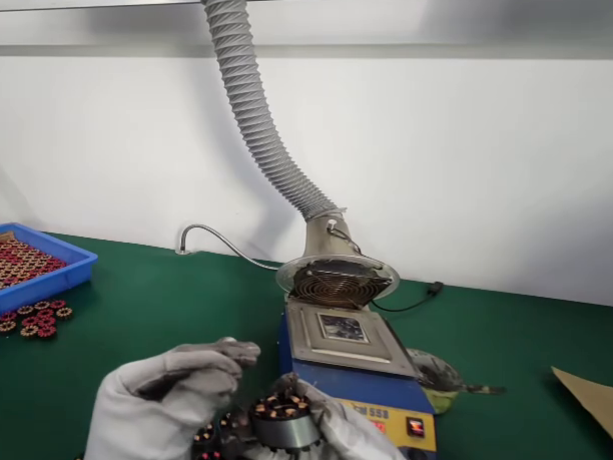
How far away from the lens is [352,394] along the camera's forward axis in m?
0.411

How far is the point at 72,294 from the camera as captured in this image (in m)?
0.566

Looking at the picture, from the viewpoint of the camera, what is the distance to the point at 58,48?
0.559m

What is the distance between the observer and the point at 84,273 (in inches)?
22.82

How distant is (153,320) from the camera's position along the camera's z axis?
1.789 feet

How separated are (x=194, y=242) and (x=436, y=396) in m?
0.614

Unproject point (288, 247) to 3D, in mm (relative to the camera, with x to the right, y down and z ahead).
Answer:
(-54, 61, 891)

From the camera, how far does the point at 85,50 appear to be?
575 millimetres

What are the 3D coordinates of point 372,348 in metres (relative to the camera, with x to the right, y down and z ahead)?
(0.073, 0.197, 0.476)

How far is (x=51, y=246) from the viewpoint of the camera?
646 mm

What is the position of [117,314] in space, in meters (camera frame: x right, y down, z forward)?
(-0.343, 0.214, 0.535)

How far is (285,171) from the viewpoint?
0.632 metres

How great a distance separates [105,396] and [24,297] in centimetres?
50.5

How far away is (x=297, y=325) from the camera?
0.489 meters

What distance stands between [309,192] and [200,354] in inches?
20.94

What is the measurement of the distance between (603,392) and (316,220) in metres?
0.492

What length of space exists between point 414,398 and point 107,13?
3.195 ft
